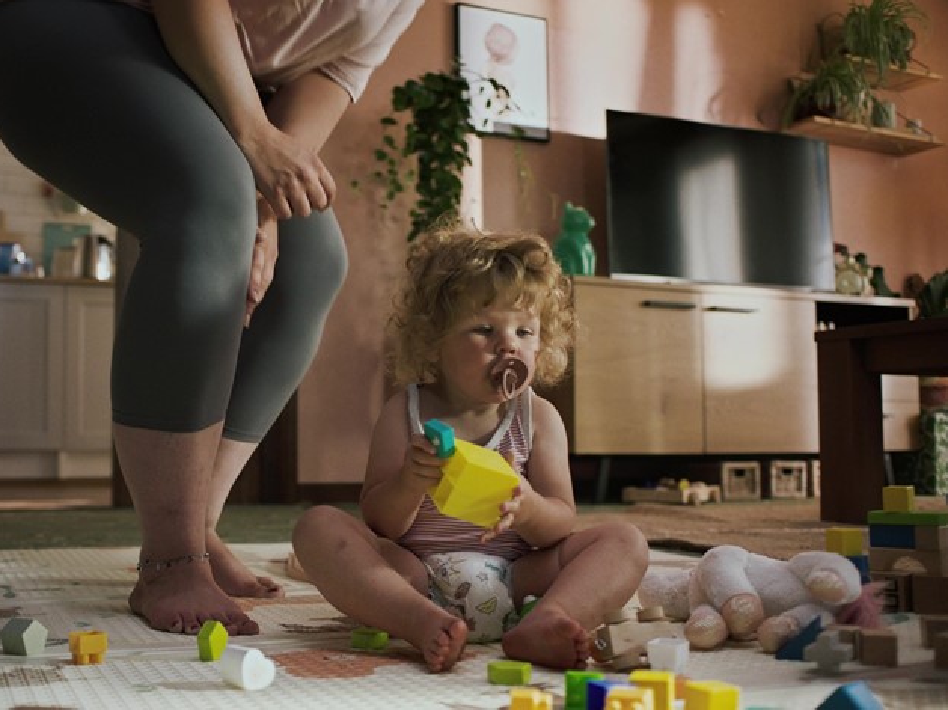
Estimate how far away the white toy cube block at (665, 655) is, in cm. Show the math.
Endpoints: (645, 653), (690, 653)
Real span ≈ 2.7 cm
Span in the image = 690 - 645 = 45 px
Focal length ≈ 1110 px
Distance = focal length · real span / span in the image = 1110 · 2.7 / 45 = 66.6 cm
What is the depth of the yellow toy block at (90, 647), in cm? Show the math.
Endpoints: (68, 647), (108, 647)
Real span ≈ 2.6 cm
Span in the image = 108 - 68 = 40 px
Distance = focal length · real span / span in the image = 1110 · 2.6 / 40 = 72.2 cm
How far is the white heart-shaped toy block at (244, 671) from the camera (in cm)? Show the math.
Endpoints: (218, 667), (276, 667)
Real span ≈ 3.5 cm
Span in the image = 276 - 218 = 58 px
Distance = focal length · real span / span in the image = 1110 · 3.5 / 58 = 67.0 cm
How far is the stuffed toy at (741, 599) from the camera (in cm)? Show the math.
Endpoints: (638, 593), (870, 602)
Real span ≈ 16.7 cm
Span in the image = √((870 - 638)² + (602 - 593)²) = 232 px
Distance = focal length · real span / span in the image = 1110 · 16.7 / 232 = 79.9 cm
